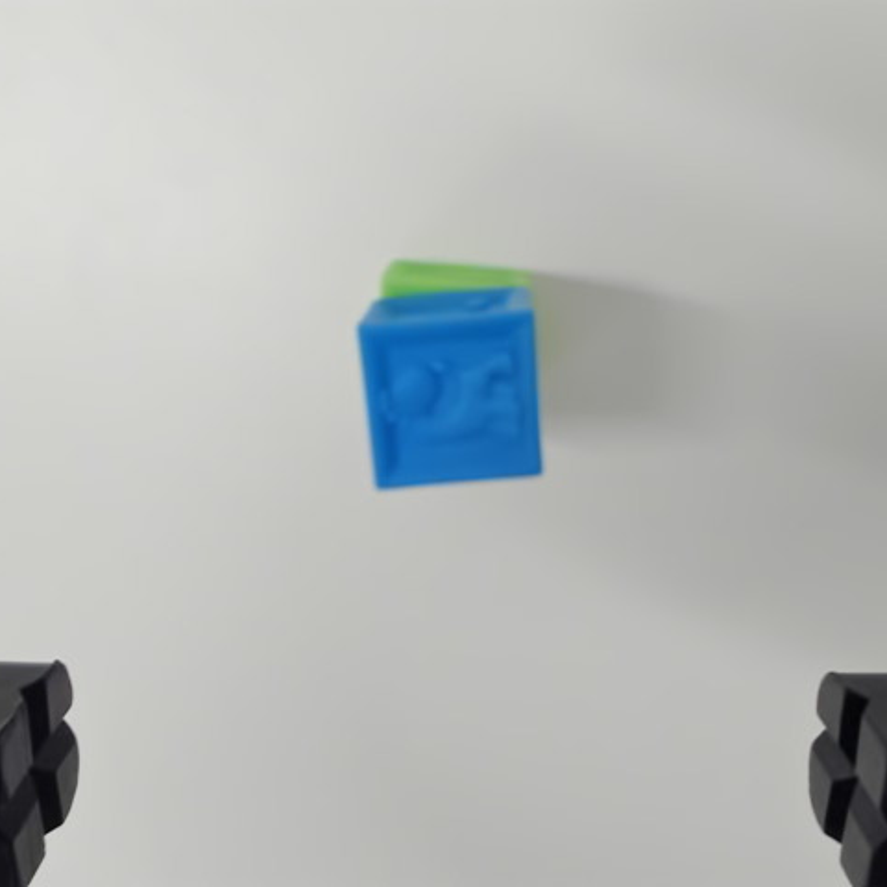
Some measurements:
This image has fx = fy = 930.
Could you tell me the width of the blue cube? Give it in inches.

2.0 inches

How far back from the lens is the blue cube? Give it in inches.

11.2 inches

